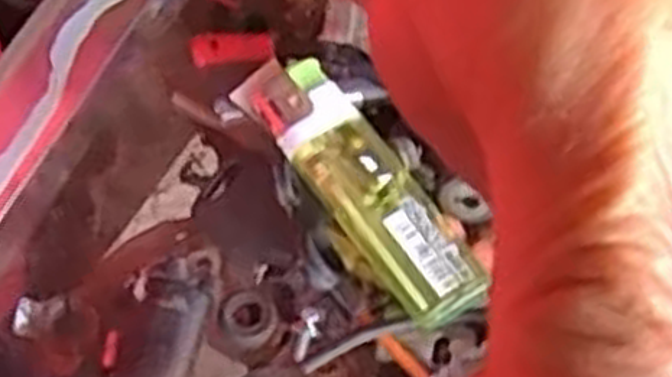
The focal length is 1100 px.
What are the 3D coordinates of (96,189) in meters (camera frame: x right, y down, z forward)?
(-0.071, 0.000, 0.323)

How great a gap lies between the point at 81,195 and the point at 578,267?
0.770 ft

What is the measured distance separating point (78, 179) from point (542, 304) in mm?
235

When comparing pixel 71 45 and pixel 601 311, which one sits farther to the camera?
pixel 71 45

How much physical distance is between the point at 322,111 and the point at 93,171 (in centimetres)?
7.4

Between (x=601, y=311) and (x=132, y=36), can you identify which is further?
(x=132, y=36)

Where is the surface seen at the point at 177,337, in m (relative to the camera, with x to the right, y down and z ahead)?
(-0.042, 0.039, 0.286)

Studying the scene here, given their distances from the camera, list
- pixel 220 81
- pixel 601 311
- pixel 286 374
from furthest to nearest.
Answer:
1. pixel 220 81
2. pixel 286 374
3. pixel 601 311

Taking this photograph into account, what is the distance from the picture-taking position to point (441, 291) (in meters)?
0.283

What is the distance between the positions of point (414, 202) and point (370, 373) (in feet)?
0.158

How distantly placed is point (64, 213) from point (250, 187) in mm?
56

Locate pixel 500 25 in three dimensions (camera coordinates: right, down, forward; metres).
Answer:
(0.017, -0.017, 0.119)

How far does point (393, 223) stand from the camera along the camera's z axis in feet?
0.954

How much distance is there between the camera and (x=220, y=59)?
1.108 ft

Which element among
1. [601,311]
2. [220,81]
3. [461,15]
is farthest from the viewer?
[220,81]

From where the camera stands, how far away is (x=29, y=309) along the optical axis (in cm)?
29.9

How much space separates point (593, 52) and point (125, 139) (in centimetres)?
23.5

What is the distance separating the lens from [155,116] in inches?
13.19

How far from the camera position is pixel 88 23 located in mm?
355

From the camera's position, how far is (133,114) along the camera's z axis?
33.6 centimetres

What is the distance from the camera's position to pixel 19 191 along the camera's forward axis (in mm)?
323

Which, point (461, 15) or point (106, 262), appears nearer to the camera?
point (461, 15)

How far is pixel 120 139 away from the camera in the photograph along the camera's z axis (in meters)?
0.331
